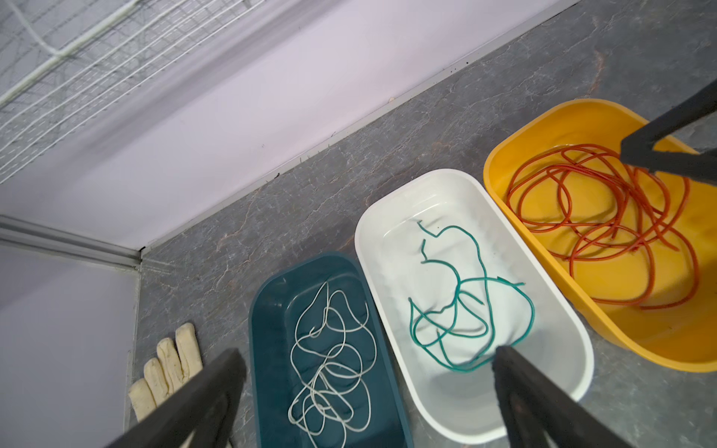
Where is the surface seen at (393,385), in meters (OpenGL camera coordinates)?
(0.030, -0.150, -0.246)

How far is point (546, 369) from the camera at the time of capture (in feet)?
0.80

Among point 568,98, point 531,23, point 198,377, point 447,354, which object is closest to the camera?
point 198,377

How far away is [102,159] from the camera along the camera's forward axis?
39.5cm

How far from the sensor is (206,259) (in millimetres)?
476

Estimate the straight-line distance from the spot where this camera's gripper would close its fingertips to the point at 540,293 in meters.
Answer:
0.24

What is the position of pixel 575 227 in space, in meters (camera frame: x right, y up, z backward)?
(0.246, -0.008, -0.293)

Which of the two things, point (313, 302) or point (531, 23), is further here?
point (531, 23)

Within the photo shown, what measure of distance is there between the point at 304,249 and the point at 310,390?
0.19 metres

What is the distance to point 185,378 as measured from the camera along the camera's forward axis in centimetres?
39.1

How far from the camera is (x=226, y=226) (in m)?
0.49

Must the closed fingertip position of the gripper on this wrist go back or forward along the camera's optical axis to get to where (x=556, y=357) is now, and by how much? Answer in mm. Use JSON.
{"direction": "forward", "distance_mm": 145}

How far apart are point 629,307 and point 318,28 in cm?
48.6

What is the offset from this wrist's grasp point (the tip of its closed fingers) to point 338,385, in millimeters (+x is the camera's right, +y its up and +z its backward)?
(-30, -146, -227)

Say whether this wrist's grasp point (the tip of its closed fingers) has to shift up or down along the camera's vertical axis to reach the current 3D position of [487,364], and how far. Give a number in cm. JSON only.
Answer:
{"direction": "down", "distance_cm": 9.9}

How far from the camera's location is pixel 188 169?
45.7 centimetres

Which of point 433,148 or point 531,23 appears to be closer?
point 433,148

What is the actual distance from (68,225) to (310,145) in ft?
1.52

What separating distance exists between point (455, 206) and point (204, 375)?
32.6 centimetres

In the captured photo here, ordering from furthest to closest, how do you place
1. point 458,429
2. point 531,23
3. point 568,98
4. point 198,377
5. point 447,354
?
point 531,23
point 568,98
point 447,354
point 458,429
point 198,377

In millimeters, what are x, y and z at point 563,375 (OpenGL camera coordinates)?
(177, -128, -223)

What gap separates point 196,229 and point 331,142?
1.056 feet

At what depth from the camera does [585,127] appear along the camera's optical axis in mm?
305

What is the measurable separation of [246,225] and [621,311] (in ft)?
1.75

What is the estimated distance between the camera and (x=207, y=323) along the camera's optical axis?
1.390 feet

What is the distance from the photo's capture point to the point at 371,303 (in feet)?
0.92

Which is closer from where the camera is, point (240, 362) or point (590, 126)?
point (240, 362)
